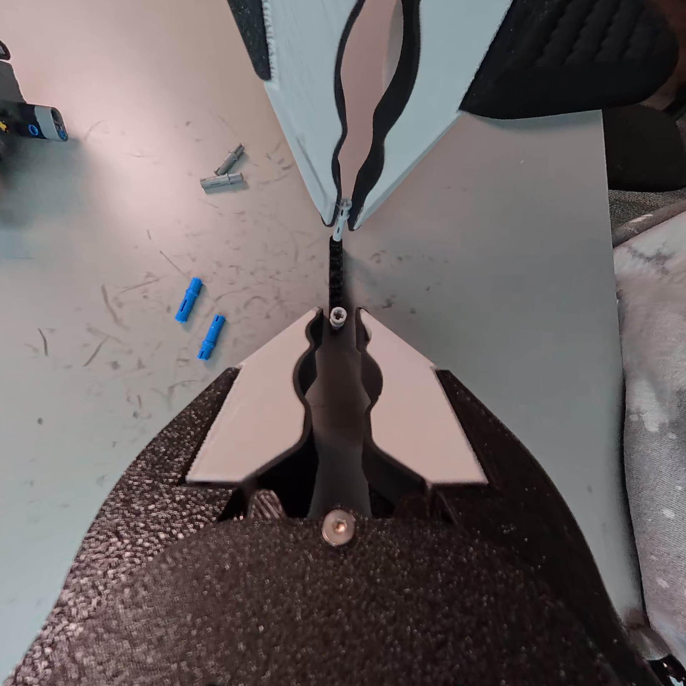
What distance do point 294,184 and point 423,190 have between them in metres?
0.079

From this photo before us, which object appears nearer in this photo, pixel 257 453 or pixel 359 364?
pixel 257 453

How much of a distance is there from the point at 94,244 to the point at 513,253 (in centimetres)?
23.6

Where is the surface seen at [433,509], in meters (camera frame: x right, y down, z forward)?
(0.020, 0.037, 0.063)

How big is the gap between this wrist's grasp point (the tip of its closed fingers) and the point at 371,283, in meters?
0.027

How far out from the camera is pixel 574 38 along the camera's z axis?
0.622 ft

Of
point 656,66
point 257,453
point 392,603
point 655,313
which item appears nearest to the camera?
point 392,603

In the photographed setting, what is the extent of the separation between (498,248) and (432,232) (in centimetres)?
4.1

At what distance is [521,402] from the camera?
154 mm

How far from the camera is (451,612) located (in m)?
0.042

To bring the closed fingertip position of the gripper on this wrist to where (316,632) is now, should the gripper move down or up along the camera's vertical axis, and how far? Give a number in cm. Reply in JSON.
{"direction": "down", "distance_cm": 5.5}

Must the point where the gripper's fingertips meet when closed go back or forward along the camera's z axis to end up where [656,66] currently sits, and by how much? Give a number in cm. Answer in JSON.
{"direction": "forward", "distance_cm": 4.4}

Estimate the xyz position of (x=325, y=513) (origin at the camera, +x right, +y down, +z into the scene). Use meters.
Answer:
(-0.008, 0.079, 0.134)

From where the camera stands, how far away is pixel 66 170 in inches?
6.31

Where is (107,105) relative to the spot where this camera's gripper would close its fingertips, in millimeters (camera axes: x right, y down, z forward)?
(-140, -127, 19)

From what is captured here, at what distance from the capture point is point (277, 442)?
0.071 m

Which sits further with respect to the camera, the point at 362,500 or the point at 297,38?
the point at 362,500

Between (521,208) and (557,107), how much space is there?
8.2cm

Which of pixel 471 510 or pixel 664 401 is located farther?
pixel 664 401

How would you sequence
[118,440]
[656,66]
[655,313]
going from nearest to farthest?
[118,440] < [655,313] < [656,66]

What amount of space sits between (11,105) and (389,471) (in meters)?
0.252

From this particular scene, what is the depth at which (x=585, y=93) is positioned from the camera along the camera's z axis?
0.632 feet

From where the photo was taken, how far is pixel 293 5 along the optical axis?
7.1 cm

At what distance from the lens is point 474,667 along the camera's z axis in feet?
0.124

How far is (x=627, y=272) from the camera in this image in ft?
0.605

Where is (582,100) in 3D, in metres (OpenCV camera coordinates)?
(0.163, -0.165, 0.196)

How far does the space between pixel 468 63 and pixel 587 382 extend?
16.2 centimetres
